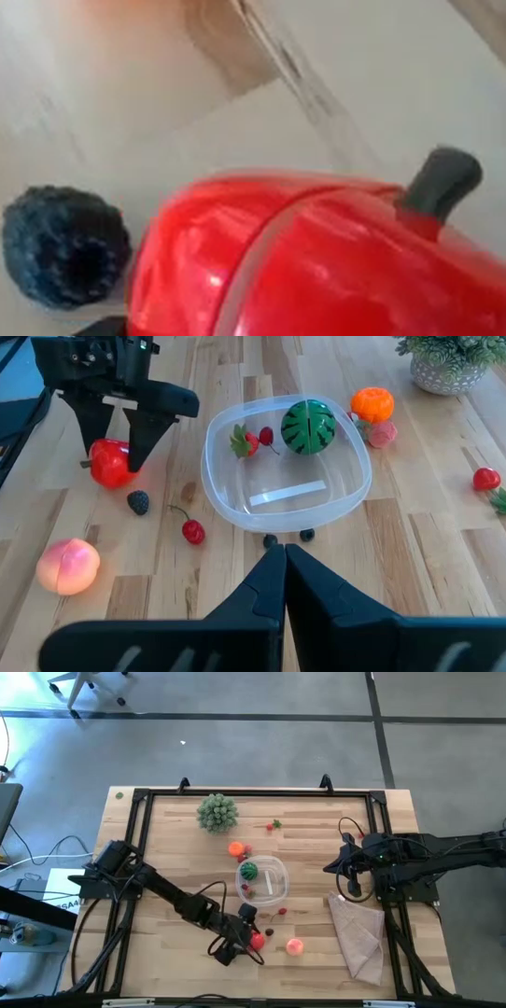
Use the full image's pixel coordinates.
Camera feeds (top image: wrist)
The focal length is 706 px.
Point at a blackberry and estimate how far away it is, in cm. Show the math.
Location: (64, 243)
Edge pixels: (66, 187), (66, 309)
Size in the image = 309 - 187 = 122 px
Real size ~ 2.3 cm
Distance from the camera = focal length * real size / size in the image = 706 * 2.3 / 122 = 13.3 cm
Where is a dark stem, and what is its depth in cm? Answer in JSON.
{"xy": [439, 185], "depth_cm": 9.3}
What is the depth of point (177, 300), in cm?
8.5
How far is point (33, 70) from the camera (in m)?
0.166
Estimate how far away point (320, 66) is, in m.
0.158
